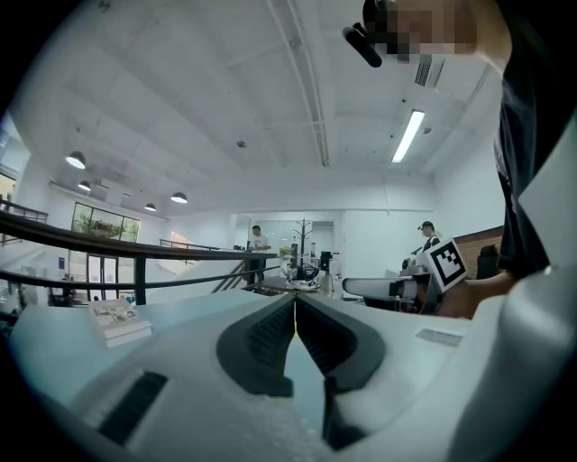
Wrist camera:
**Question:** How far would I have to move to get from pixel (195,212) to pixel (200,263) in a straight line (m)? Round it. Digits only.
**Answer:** 3.4

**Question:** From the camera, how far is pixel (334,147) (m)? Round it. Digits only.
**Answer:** 2.8

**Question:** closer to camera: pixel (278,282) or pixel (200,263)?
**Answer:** pixel (278,282)

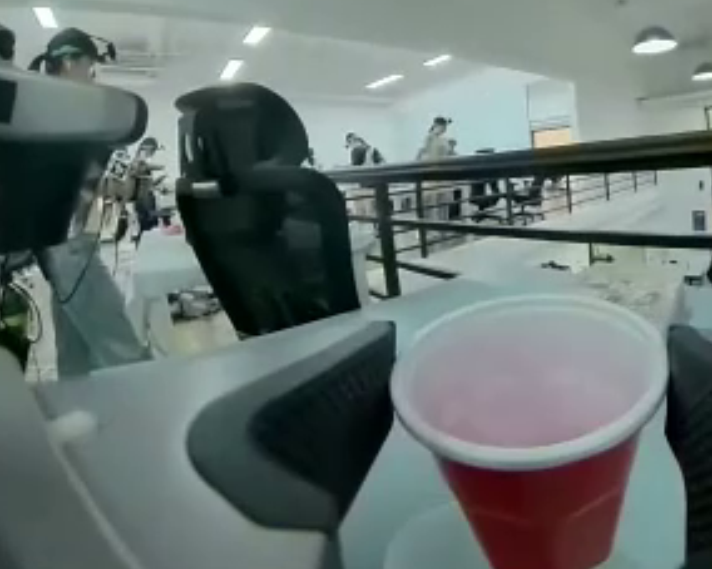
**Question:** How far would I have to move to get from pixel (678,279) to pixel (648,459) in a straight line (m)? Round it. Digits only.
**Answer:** 0.3

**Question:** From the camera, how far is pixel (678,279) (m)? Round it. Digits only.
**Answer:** 0.4

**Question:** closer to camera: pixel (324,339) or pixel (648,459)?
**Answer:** pixel (648,459)

